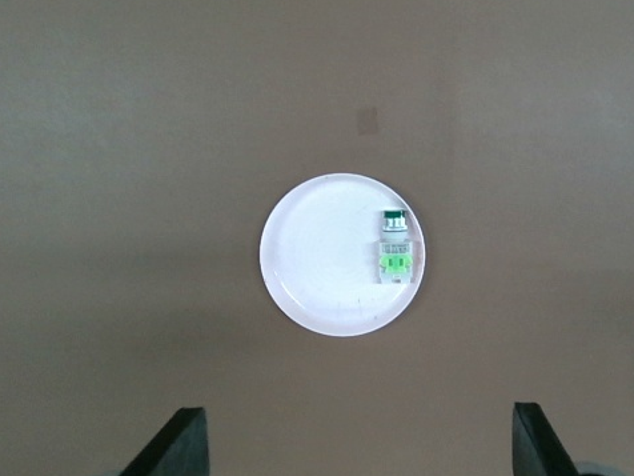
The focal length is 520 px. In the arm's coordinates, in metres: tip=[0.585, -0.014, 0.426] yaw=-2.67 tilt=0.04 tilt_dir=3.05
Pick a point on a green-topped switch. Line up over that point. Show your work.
Green-topped switch: at (392, 247)
Where the gripper would land: (375, 234)
Offset right in the image: about 0.018 m
Offset up in the image: about -0.010 m
Image right, in the arm's axes = (cos(yaw), sin(yaw)) = (cos(-2.67), sin(-2.67)) = (-0.891, -0.454)
Image up, in the arm's axes = (-sin(yaw), cos(yaw)) = (0.454, -0.891)
Move = offset right * image right + offset up * image up = 0.018 * (-0.891, -0.454) + (-0.010) * (0.454, -0.891) = (-0.021, 0.001) m
New position = tip + move = (0.585, -0.014) + (-0.021, 0.001) = (0.564, -0.013) m
Distance to move = sqrt((-0.021)^2 + 0.001^2) = 0.021 m
Lined up to begin with (within 0.02 m)? 0.021 >= 0.02, so no
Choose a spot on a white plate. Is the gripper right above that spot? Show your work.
White plate: at (315, 275)
Where the gripper would land: (375, 234)
Offset right in the image: about -0.071 m
Offset up in the image: about -0.046 m
Image right, in the arm's axes = (cos(yaw), sin(yaw)) = (cos(-2.67), sin(-2.67)) = (-0.891, -0.454)
Image up, in the arm's axes = (-sin(yaw), cos(yaw)) = (0.454, -0.891)
Move = offset right * image right + offset up * image up = -0.071 * (-0.891, -0.454) + (-0.046) * (0.454, -0.891) = (0.042, 0.073) m
New position = tip + move = (0.585, -0.014) + (0.042, 0.073) = (0.627, 0.059) m
Distance to move = sqrt(0.042^2 + 0.073^2) = 0.084 m
Lined up (within 0.02 m)? 0.084 >= 0.02, so no
